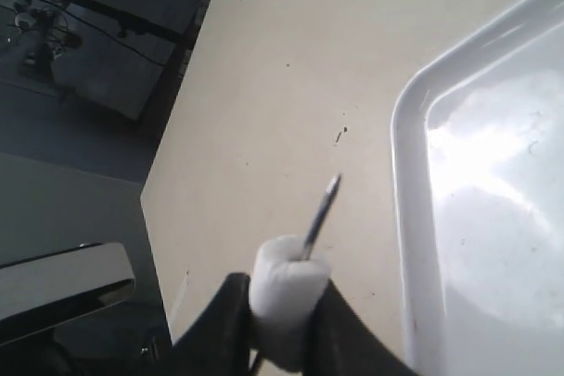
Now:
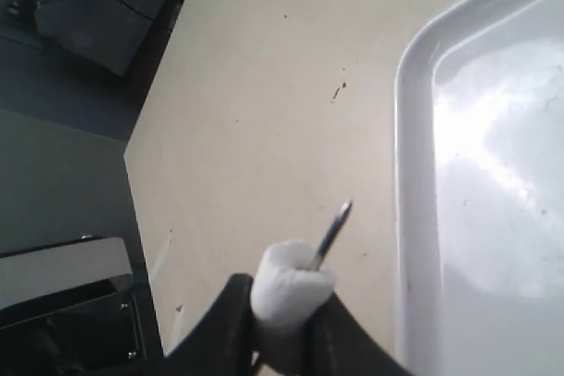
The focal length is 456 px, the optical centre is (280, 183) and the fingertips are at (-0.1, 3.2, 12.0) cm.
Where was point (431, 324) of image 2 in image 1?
[439, 361]
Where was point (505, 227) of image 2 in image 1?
[500, 264]
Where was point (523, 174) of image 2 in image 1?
[513, 213]
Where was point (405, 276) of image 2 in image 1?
[411, 316]
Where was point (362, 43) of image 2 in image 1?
[359, 89]
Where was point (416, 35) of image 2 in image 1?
[407, 83]
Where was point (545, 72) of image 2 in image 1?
[527, 117]
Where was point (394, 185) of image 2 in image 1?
[396, 226]
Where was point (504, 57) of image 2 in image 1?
[489, 102]
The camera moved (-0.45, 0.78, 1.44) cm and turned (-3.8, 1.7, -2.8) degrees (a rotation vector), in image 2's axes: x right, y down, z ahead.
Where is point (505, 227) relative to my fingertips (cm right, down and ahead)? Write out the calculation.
In image 1: (500, 264)
Lens distortion: small
Without the rotation = (500, 264) rotated by (3.8, -1.7, 2.8) degrees = (478, 242)
Disparity in x = 478 - 505 = -27 px
Pixels from centre = 478 - 280 = 198 px
Depth = (focal length * move right - pixels from centre * move ahead) / disparity = (456 * (-0.45) - 198 * 1.44) / (-27) = (-205.2 - 285.12) / (-27) = -490.32 / (-27) = 18.2 cm
Right of the camera = (x - centre x) * depth / focal length = (505 - 280) * 18.2 / 456 = 9.0 cm
Down from the camera = (y - centre y) * depth / focal length = (227 - 183) * 18.2 / 456 = 1.8 cm
Offset = (right, down, depth) - fingertips = (9.0, 1.8, 18.2) - (-0.1, 3.2, 12.0) = (9.1, -1.4, 6.2) cm
Between the fingers? no
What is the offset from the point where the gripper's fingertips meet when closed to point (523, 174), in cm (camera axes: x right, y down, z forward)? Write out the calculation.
In image 1: (513, 213)
Lens distortion: small
Without the rotation = (513, 213) rotated by (3.8, -1.7, 2.8) degrees = (495, 193)
Disparity in x = 495 - 523 = -28 px
Pixels from centre = 495 - 280 = 215 px
Depth = (focal length * move right - pixels from centre * move ahead) / disparity = (456 * (-0.45) - 215 * 1.44) / (-28) = (-205.2 - 309.6) / (-28) = -514.8 / (-28) = 18.4 cm
Right of the camera = (x - centre x) * depth / focal length = (523 - 280) * 18.4 / 456 = 9.8 cm
Down from the camera = (y - centre y) * depth / focal length = (174 - 183) * 18.4 / 456 = -0.4 cm
Offset = (right, down, depth) - fingertips = (9.8, -0.4, 18.4) - (-0.1, 3.2, 12.0) = (9.9, -3.6, 6.4) cm
Between the fingers? no
